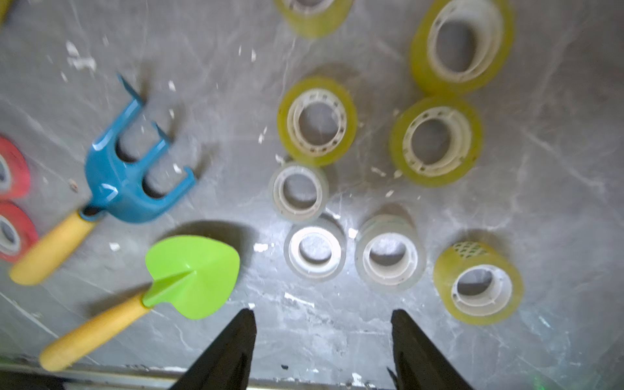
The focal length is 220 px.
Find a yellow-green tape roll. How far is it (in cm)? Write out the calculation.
Location: (486, 307)
Opposite edges: (451, 313), (501, 256)
Apparent size = √((501 − 451)² + (313 − 256)²) = 76 px
True size ≈ 4.7 cm
Distance from the camera = focal length × true size / apparent size = 220 × 4.7 / 76 = 13.6 cm
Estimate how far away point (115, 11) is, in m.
0.152
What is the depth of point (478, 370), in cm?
17.5
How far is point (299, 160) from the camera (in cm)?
14.3
